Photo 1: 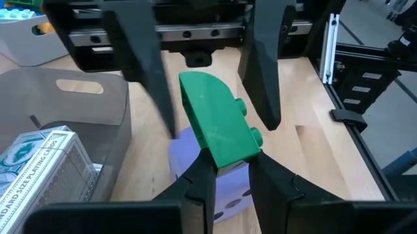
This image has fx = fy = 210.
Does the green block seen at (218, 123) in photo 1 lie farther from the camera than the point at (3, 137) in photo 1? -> No.
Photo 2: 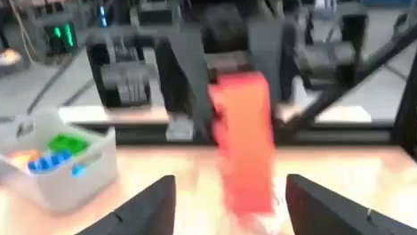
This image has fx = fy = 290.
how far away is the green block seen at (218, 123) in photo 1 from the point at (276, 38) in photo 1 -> I get 6.8 centimeters.
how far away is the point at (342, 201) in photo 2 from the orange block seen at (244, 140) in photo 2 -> They're about 6.0 centimeters apart.
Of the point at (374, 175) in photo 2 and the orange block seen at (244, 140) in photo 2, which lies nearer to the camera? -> The orange block seen at (244, 140) in photo 2 is closer.
